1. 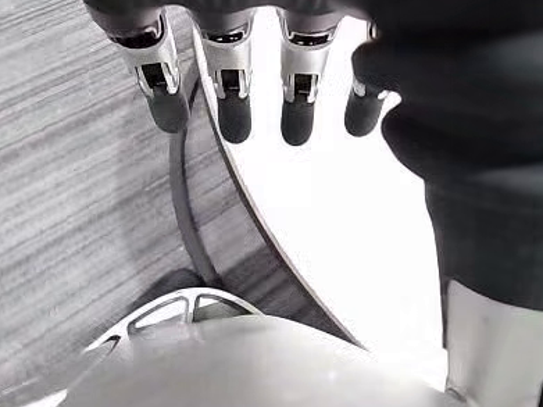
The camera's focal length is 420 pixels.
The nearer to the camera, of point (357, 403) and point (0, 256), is point (357, 403).
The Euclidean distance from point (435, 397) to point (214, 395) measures 6.2 cm.
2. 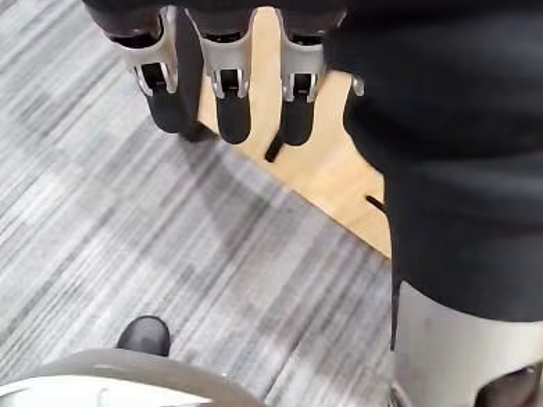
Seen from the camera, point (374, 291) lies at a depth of 63.6 cm.
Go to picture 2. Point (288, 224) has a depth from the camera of 64.0 cm.
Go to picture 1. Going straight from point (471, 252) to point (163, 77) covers 12.0 cm.
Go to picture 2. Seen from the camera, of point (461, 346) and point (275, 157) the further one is point (275, 157).
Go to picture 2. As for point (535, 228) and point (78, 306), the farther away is point (78, 306).
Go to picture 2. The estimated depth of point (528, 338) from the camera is 9.8 cm.
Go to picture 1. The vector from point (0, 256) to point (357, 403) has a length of 59.2 cm.
